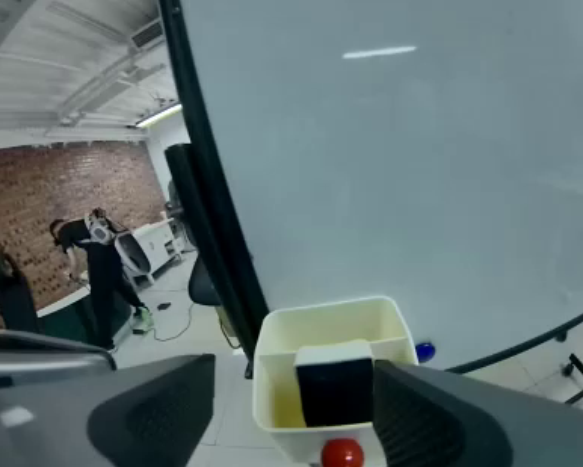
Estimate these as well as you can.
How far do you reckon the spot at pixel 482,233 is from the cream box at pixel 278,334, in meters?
approx. 0.209 metres
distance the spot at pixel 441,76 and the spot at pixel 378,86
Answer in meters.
approx. 0.051 metres
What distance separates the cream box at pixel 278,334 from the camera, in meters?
approx. 0.204 metres
